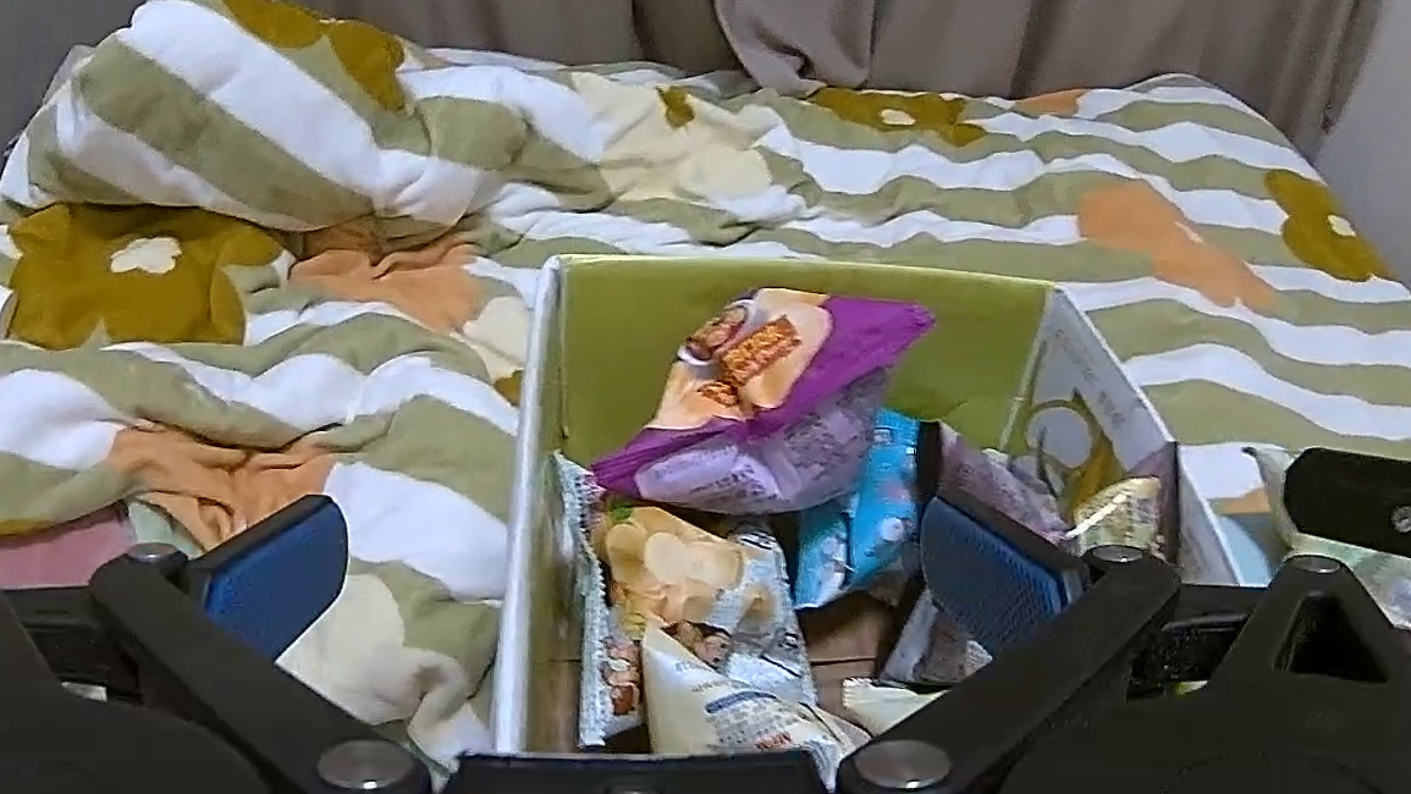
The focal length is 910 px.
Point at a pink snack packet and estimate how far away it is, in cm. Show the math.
Pixel: (776, 389)
Opposite edges: (706, 511), (812, 294)
Span in pixels = √((812 - 706)² + (511 - 294)²) = 242 px
Real span ≈ 9.2 cm
Depth = focal length × real span / span in pixels = 910 × 9.2 / 242 = 34.6 cm
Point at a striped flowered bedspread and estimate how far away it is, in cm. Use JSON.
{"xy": [274, 235], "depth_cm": 85.6}
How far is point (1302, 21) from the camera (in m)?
1.274
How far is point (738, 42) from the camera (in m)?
1.270
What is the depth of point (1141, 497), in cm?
28.9
